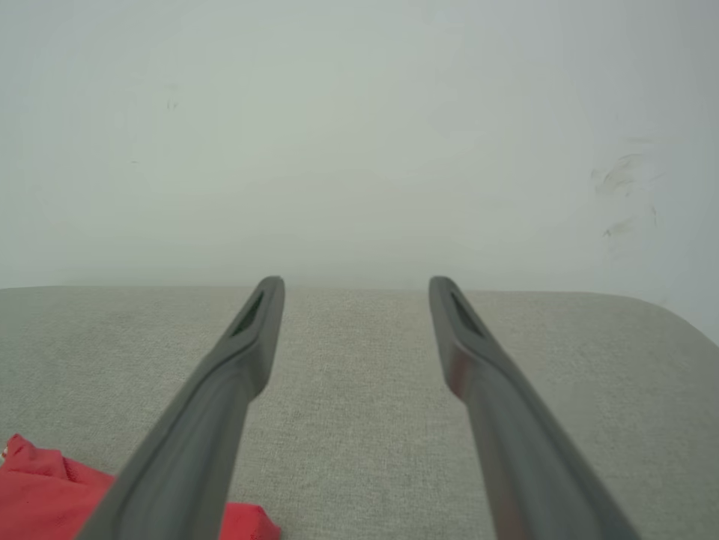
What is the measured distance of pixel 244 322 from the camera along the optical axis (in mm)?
90

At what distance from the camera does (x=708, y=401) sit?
1.011 feet

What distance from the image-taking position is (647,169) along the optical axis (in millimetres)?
571

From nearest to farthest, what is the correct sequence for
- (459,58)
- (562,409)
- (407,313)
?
1. (562,409)
2. (407,313)
3. (459,58)

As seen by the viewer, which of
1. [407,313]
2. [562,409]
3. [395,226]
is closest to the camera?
[562,409]

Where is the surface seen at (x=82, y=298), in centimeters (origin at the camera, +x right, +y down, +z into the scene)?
(-40.9, 4.3, 52.4)

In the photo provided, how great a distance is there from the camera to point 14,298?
540mm

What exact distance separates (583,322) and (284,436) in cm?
34.8

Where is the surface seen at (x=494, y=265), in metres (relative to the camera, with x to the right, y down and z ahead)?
(0.246, -0.008, 0.674)

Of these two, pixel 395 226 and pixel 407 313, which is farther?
pixel 395 226

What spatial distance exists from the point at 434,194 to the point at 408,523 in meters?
0.505

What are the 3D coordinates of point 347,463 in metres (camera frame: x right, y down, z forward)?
(-0.009, 0.139, 0.262)

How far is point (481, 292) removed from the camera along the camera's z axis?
0.502 metres

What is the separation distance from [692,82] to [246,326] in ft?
2.354

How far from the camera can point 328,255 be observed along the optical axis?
701mm

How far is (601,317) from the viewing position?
1.407 ft

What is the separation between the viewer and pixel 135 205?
70.4cm

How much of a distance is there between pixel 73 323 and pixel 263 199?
1.142 feet

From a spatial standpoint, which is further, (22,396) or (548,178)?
(548,178)

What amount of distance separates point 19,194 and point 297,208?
603 mm

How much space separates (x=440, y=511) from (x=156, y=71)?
72.0 cm

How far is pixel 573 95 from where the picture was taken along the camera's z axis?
0.540 meters
